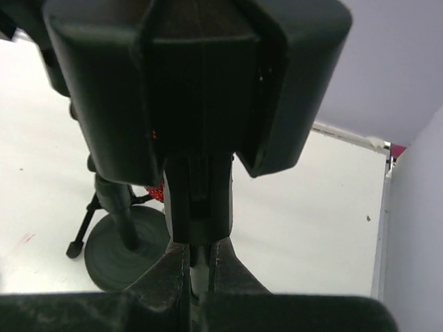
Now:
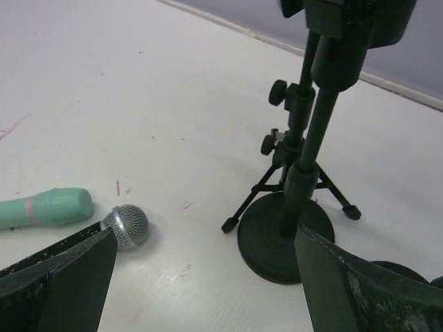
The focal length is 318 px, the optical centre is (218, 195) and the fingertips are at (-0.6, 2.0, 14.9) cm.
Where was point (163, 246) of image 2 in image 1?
[2, 285]
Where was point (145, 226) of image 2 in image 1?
out of view
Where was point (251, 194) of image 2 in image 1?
[88, 213]
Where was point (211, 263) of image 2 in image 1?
[58, 293]
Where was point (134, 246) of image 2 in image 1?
out of view
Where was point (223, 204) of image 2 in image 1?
[68, 229]
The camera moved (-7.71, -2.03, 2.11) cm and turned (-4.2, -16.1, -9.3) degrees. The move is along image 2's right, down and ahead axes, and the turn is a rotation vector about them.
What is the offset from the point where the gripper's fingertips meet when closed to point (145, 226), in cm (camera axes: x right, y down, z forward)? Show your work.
Match in image 1: out of view, so can't triangulate
Depth by eye ≈ 35.7 cm
Right of the camera = (x - centre x) · depth / focal length = (145 - 218) · 35.7 / 318 = -8.2 cm
Down from the camera = (y - centre y) · depth / focal length = (226 - 195) · 35.7 / 318 = 3.5 cm
From the fingertips = (right, down, depth) - fingertips = (-8.2, 3.5, 35.7) - (-0.6, 2.0, 14.9) = (-7.6, 1.5, 20.8) cm
Between the fingers? no
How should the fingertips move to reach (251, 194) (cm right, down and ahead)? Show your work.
Match in image 1: (88, 213)
Lens distortion: small
With the camera's turn undone = (88, 213) rotated by (4.2, 16.1, 9.3) degrees = (184, 176)
Shift in x = 184 - 251 = -67 px
Pixels from centre = 184 - 218 = -34 px
Depth = (focal length · move right - pixels from centre · move ahead) / shift = (318 · (-7.71) - (-34) · 2.11) / (-67) = (-2451.78 - (-71.74)) / (-67) = -2380.04 / (-67) = 35.5 cm
Right of the camera = (x - centre x) · depth / focal length = (251 - 218) · 35.5 / 318 = 3.7 cm
Down from the camera = (y - centre y) · depth / focal length = (194 - 195) · 35.5 / 318 = -0.1 cm
From the fingertips = (right, down, depth) - fingertips = (3.7, -0.1, 35.5) - (-0.6, 2.0, 14.9) = (4.3, -2.1, 20.6) cm
Between the fingers? no
